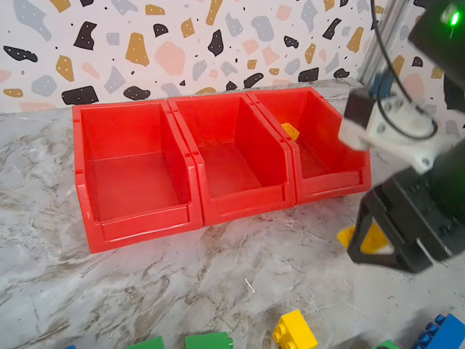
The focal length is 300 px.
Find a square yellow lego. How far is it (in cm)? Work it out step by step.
Pixel: (291, 335)
Edge pixels: (279, 345), (309, 328)
Span in the image = sqrt((309 - 279)^2 + (345 - 328)^2) = 34 px
Physical span: about 3.2 cm
Depth = focal length * physical span / span in the image = 300 * 3.2 / 34 = 28.2 cm
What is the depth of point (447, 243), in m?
0.21
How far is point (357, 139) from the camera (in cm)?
26.9
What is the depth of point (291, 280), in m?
0.34
